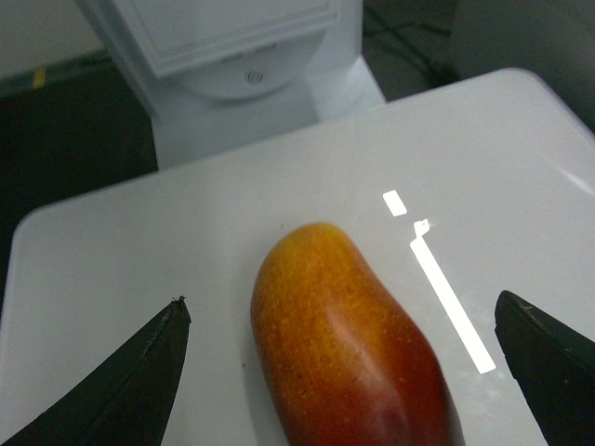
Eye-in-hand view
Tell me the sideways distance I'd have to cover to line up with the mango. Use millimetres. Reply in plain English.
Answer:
To line the gripper up with the mango, it needs to move 7 millimetres to the right.
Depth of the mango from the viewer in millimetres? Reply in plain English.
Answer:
Along the camera's viewing axis, the mango is 118 millimetres out.
